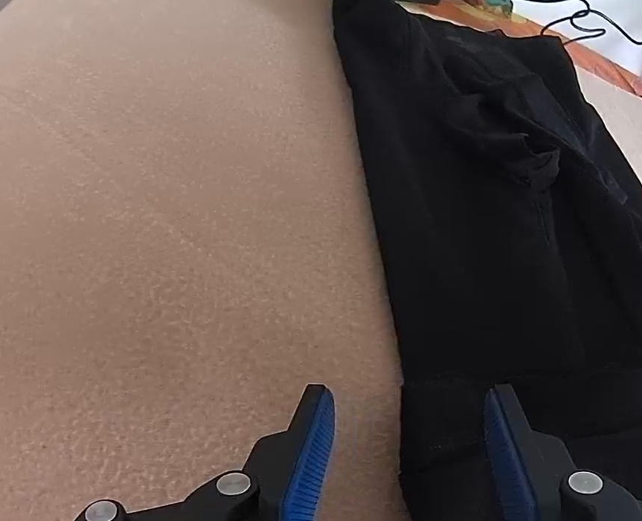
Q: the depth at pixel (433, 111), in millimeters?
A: 229 millimeters.
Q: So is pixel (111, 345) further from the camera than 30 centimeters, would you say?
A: No
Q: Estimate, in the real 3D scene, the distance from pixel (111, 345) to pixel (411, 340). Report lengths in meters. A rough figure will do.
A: Around 0.10 meters, point to point.
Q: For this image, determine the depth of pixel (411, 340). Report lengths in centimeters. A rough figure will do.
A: The depth is 15 centimeters.
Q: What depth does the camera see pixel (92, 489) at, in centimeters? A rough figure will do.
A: Close to 11 centimeters.
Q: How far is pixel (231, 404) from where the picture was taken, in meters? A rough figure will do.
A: The depth is 0.14 meters.
